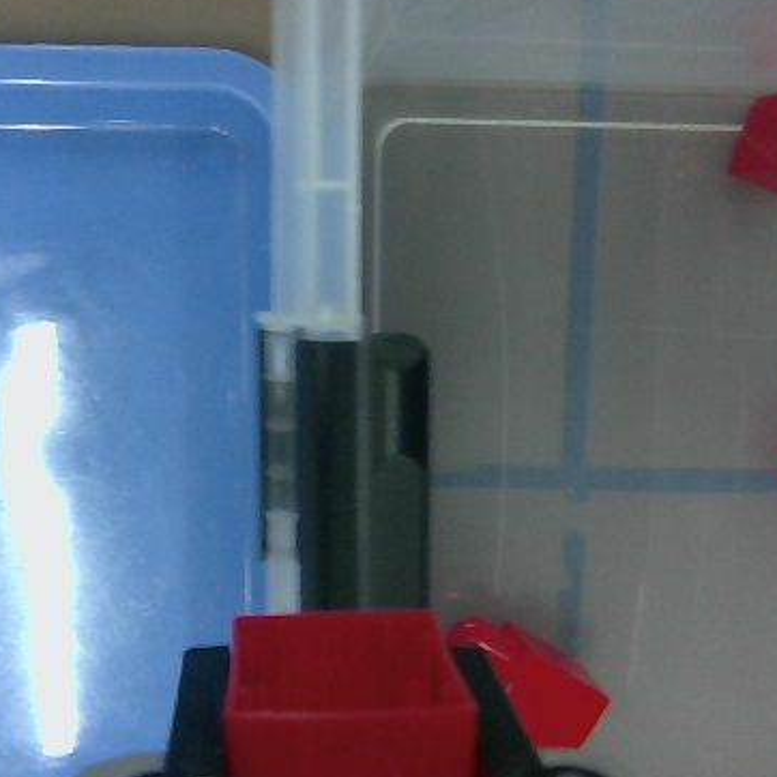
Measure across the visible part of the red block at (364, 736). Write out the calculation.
Physical span ≈ 3.1 cm
Endpoints: (226, 736), (477, 736)
Apparent span = 477 - 226 = 251 px
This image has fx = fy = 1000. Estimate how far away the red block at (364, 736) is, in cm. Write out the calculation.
Distance from the camera = focal length * physical span / apparent span = 1000 * 3.1 / 251 = 12.4 cm
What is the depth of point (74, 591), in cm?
39.2
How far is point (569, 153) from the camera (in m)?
0.38
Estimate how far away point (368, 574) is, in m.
0.21
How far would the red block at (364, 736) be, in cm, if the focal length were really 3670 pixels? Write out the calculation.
Distance from the camera = focal length * physical span / apparent span = 3670 * 3.1 / 251 = 45.3 cm
